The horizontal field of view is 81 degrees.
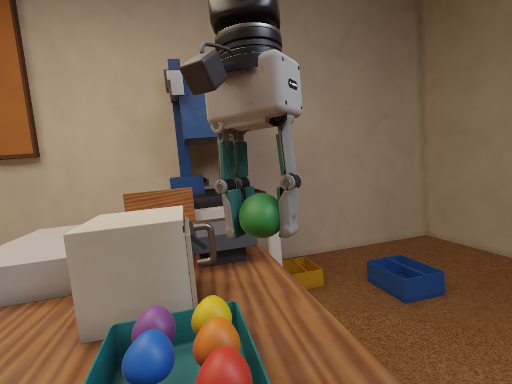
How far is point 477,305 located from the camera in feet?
6.163

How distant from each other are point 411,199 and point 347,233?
884mm

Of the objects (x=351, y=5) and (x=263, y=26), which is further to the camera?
(x=351, y=5)

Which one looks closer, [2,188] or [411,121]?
[2,188]

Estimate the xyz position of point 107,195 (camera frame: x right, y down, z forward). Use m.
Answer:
(-1.324, 0.031, 2.651)

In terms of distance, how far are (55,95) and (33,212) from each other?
1.006 meters

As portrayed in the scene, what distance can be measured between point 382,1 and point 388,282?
2.883 meters

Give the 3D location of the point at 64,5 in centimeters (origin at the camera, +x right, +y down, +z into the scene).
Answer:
(-158.9, -154.7, 246.7)

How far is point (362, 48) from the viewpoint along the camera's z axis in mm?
3135

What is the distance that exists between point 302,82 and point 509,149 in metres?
1.899

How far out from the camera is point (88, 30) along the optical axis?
2.521 metres

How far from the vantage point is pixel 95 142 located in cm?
259.7

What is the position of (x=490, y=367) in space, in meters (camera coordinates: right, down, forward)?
(1.066, 0.797, 1.351)

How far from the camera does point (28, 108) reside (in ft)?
7.788

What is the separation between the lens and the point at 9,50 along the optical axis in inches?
91.34

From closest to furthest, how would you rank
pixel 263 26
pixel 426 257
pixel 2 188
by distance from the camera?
pixel 263 26, pixel 2 188, pixel 426 257

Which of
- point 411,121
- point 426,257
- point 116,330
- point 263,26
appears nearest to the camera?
point 263,26

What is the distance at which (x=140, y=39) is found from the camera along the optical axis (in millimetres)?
2622

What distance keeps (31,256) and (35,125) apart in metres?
2.407

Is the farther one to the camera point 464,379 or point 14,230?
point 14,230

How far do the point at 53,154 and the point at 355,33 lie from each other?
3120 millimetres

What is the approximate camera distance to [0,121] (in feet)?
7.677

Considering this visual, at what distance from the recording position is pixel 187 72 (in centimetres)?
21.8
